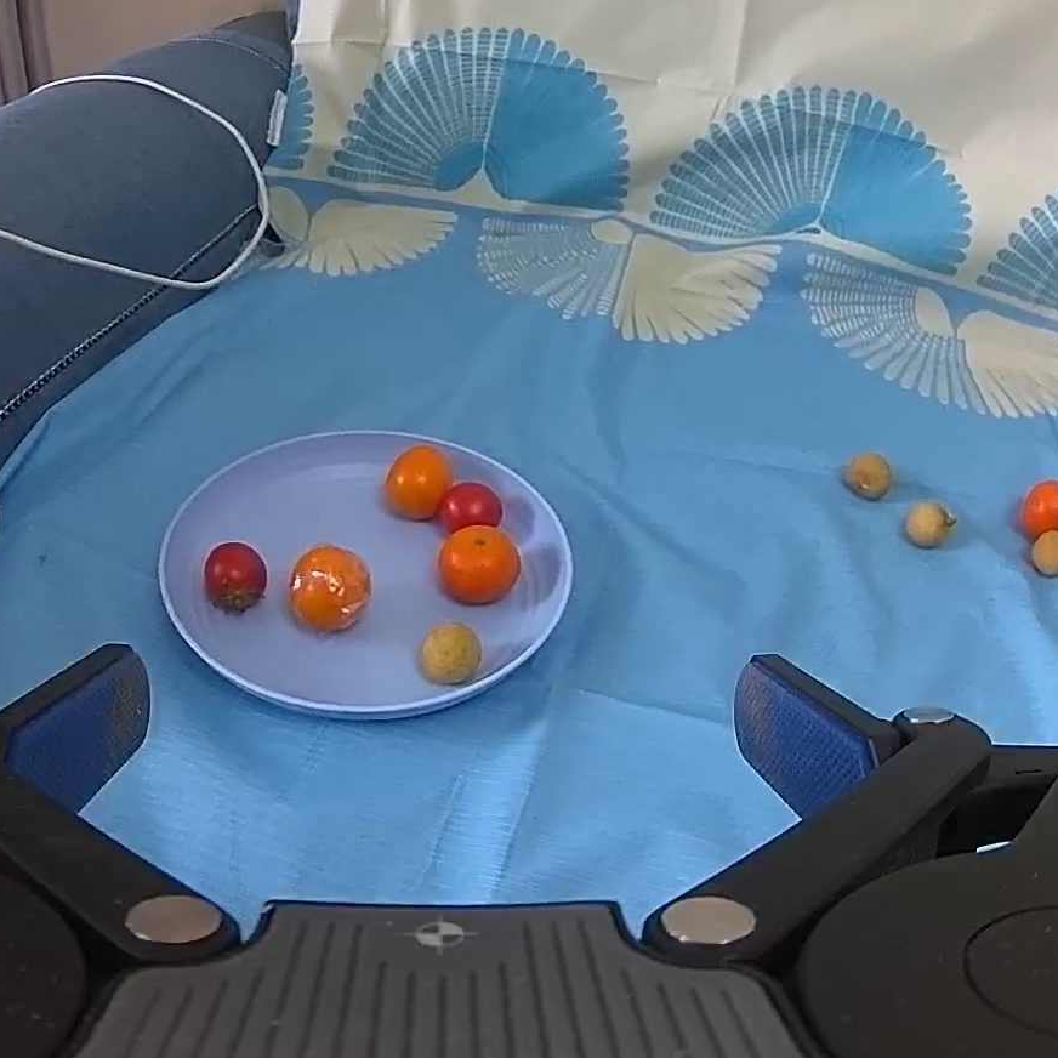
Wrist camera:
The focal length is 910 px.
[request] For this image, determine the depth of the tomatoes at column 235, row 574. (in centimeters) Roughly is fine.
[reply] Approximately 41 centimeters
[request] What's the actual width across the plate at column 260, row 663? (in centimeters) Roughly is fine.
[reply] Approximately 20 centimeters
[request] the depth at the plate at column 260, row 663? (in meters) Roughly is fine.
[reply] Approximately 0.39 meters
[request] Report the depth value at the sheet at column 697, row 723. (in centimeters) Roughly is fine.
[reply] Approximately 37 centimeters
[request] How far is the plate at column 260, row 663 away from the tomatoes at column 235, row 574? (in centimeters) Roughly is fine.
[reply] Approximately 4 centimeters
